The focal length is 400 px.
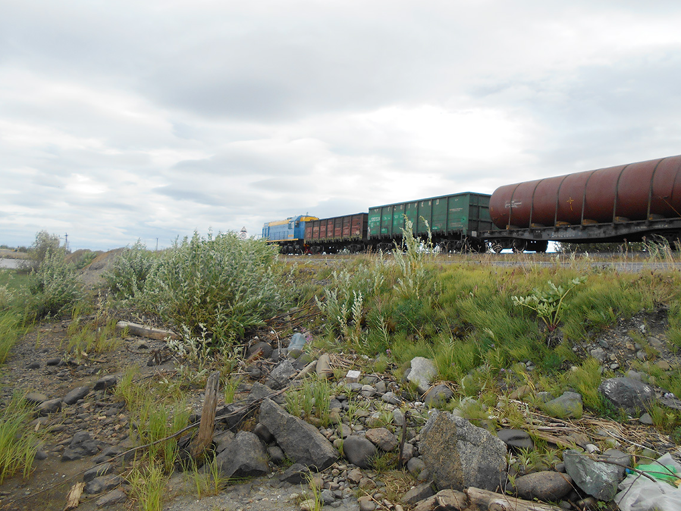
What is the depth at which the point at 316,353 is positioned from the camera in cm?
535

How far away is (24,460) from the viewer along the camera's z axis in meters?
3.46

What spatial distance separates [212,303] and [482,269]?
14.3 feet

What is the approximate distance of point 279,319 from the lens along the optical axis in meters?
6.72

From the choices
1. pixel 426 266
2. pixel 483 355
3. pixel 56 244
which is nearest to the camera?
pixel 483 355

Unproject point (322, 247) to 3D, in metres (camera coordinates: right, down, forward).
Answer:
(-1.46, -0.61, 31.99)

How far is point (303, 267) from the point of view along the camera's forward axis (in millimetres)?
10025

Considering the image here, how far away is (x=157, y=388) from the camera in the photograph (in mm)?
4817

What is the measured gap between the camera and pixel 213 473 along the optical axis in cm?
318

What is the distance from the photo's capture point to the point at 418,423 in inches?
142

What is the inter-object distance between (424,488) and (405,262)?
3882 millimetres

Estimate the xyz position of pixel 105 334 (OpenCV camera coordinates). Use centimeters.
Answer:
(-379, 127, 653)

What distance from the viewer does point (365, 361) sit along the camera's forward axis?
4.92m

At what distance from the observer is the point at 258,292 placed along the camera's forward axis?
20.9 ft

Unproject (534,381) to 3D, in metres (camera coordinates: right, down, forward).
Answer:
(1.85, 1.20, 3.87)

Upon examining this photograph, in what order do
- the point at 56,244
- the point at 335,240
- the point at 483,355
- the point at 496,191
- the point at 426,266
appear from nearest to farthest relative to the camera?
the point at 483,355 → the point at 426,266 → the point at 496,191 → the point at 56,244 → the point at 335,240

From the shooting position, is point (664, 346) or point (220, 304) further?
point (220, 304)

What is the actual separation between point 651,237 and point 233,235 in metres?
12.7

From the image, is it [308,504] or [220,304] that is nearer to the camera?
[308,504]

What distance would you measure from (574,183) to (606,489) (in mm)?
13907

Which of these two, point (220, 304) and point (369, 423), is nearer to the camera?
point (369, 423)

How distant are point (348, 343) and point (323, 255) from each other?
12.2 metres

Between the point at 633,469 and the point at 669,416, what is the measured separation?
0.72 metres
